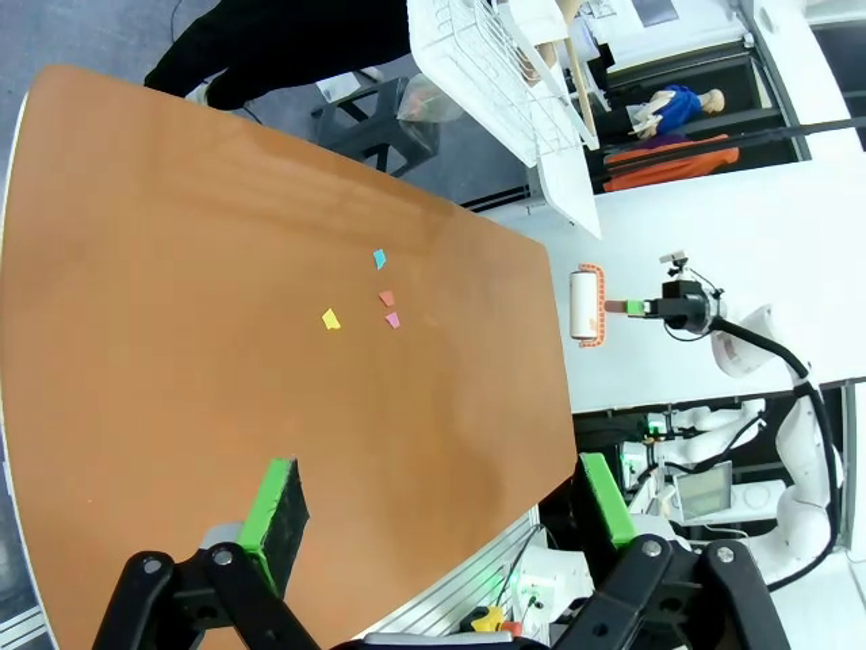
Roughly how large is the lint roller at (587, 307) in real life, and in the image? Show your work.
Real span: about 12.9 cm
Edge pixels: (587, 264), (587, 345)
Span in the image = 345 - 264 = 81 px
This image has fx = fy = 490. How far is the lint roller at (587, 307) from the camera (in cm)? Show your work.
Distance = focal length * real span / span in the image = 490 * 12.9 / 81 = 78.0 cm
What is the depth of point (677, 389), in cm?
175.6
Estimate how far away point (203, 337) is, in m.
0.409
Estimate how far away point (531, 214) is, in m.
1.987
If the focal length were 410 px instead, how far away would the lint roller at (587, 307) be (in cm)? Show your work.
Distance = focal length * real span / span in the image = 410 * 12.9 / 81 = 65.3 cm
